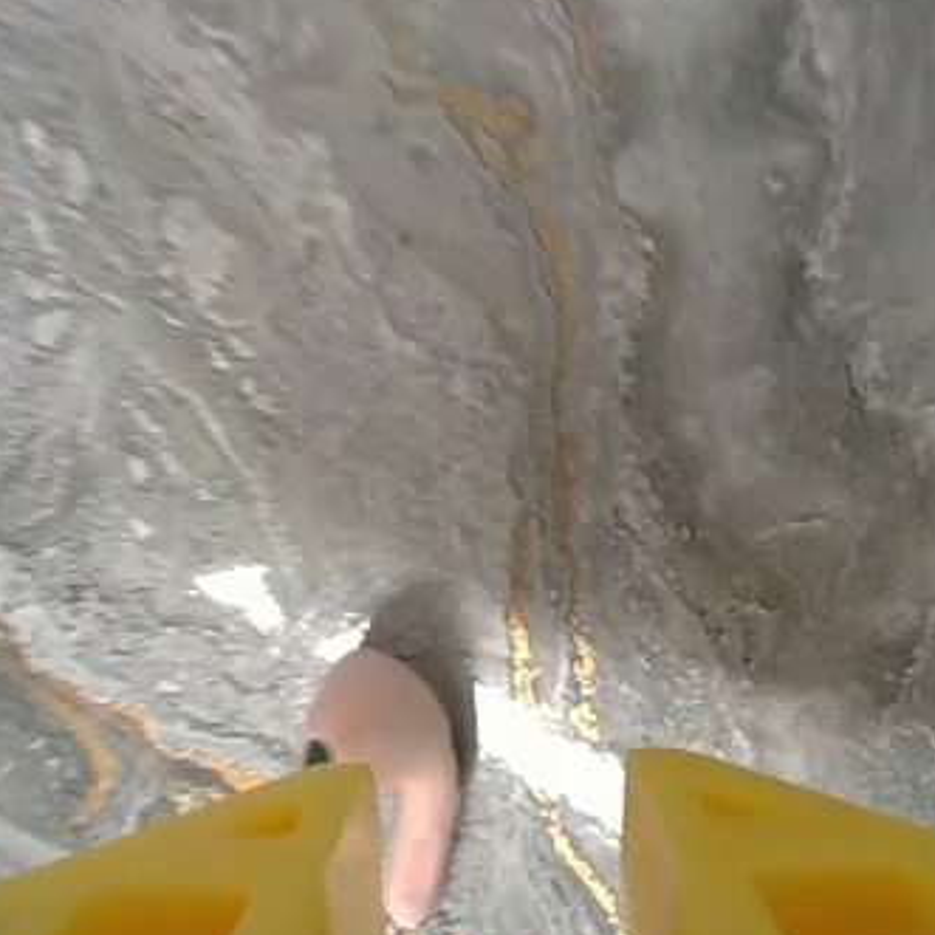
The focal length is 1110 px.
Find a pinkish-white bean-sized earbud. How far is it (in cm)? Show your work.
Position in the image: (374, 713)
Edge pixels: (338, 662), (445, 865)
Size in the image = sqrt((445 - 338)^2 + (865 - 662)^2) = 229 px
Actual size ≈ 2.5 cm
Distance = focal length * actual size / size in the image = 1110 * 2.5 / 229 = 12.1 cm
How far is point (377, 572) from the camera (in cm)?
11.6
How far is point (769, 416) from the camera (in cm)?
10.0
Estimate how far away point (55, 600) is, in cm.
12.9
